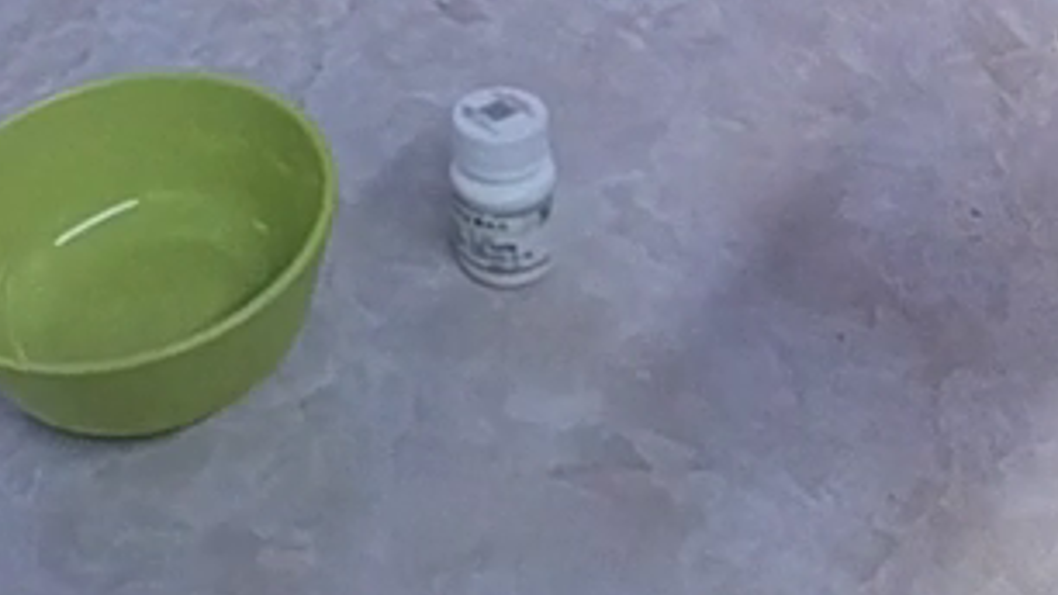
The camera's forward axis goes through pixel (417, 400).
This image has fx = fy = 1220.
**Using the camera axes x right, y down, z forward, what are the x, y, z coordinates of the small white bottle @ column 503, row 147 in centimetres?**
(2.2, -6.5, 31.1)

